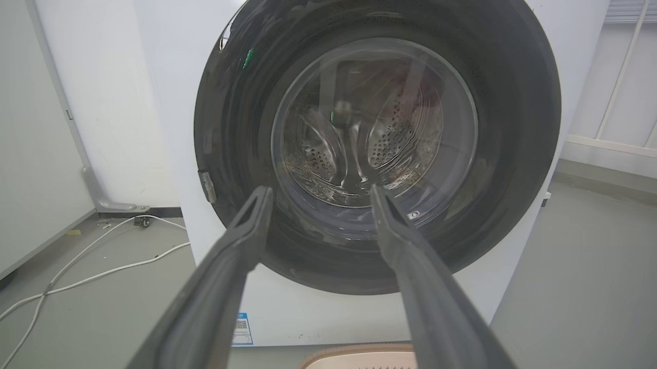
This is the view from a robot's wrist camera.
Query: Can you tell how far the spot at pixel (488, 247) is from the camera (millimetres)?
Result: 405 mm
Query: Estimate, in the real 3D scene, the distance from the spot at pixel (321, 334) to the spot at pixel (158, 298). In millimetres, please.
Result: 507 mm
Query: How far does the spot at pixel (321, 334) lie from the point of view of this shot (millimetres)?
Result: 543 mm
Query: which one closer to camera, the spot at pixel (158, 298) or the spot at pixel (343, 211)?
Result: the spot at pixel (343, 211)
Query: Do you think the spot at pixel (252, 344) or the spot at pixel (573, 59) is closer to the camera?
Result: the spot at pixel (573, 59)
